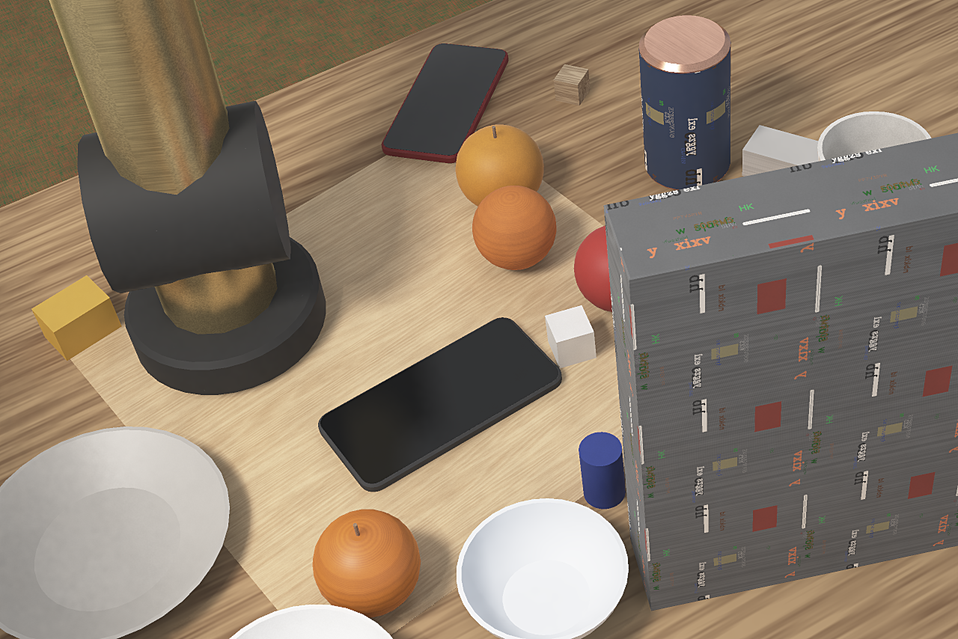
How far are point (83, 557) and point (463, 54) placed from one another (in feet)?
1.807

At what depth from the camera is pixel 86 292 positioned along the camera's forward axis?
113.5 centimetres

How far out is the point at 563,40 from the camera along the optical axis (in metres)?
1.327

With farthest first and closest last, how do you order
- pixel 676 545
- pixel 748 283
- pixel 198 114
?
pixel 198 114 → pixel 676 545 → pixel 748 283

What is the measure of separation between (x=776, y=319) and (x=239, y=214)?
392 mm

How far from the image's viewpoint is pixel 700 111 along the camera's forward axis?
1.118 meters

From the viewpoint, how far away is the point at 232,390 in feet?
3.561

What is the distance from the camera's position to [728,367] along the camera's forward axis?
0.780 metres

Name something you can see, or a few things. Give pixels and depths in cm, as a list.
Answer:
- bowl [542,571]: 95.5 cm
- ball [514,227]: 109.8 cm

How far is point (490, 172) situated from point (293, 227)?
0.170 m

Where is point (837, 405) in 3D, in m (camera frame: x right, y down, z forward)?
(0.190, 0.046, 0.817)

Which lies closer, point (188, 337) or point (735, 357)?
point (735, 357)

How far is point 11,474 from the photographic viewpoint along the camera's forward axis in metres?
1.066

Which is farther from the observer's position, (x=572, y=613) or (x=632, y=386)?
(x=572, y=613)

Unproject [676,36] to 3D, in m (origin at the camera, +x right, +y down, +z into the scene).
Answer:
(0.143, -0.206, 1.114)

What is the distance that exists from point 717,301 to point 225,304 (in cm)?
43.7

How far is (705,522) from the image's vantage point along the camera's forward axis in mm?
874

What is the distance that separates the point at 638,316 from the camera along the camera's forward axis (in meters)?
0.741
